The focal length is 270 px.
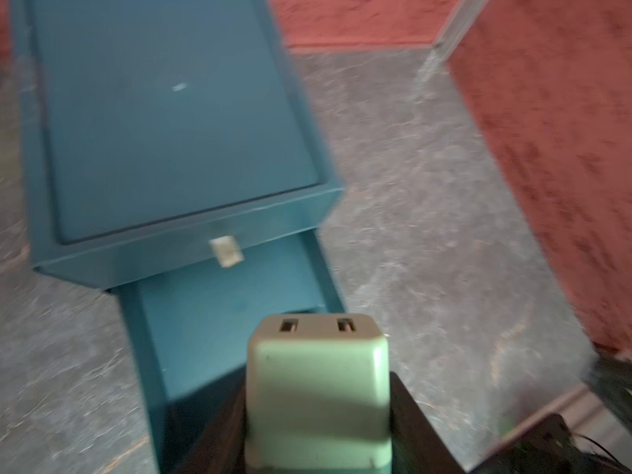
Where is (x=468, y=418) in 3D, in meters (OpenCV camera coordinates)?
(0.226, 0.251, 0.393)

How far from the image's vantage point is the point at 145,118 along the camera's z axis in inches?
7.08

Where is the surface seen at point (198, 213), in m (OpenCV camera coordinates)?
(-0.075, -0.014, 0.171)

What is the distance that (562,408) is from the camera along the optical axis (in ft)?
1.412

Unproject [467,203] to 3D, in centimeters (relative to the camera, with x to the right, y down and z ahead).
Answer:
(29.6, -6.2, 51.8)

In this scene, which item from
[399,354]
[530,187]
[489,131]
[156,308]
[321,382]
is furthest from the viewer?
[489,131]

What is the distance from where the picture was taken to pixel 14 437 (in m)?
0.280

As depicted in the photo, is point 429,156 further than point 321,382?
Yes

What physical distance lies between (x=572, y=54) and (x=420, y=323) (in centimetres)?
52.6

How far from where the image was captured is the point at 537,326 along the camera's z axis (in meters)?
0.470

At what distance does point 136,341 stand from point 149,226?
13.0 centimetres

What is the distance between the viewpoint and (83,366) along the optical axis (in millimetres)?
310

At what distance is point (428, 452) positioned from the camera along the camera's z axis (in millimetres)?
61

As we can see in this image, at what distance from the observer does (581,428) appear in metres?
0.427

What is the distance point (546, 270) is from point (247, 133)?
60.9 centimetres

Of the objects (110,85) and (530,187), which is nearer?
(110,85)

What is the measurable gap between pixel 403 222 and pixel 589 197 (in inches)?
14.26

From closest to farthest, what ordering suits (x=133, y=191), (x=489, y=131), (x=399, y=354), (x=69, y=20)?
(x=133, y=191), (x=69, y=20), (x=399, y=354), (x=489, y=131)

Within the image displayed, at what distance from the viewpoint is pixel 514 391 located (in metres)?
0.422

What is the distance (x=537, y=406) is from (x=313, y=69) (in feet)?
2.226

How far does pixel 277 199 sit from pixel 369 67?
518mm

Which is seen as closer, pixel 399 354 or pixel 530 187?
pixel 399 354

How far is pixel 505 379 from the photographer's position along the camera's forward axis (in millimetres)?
425
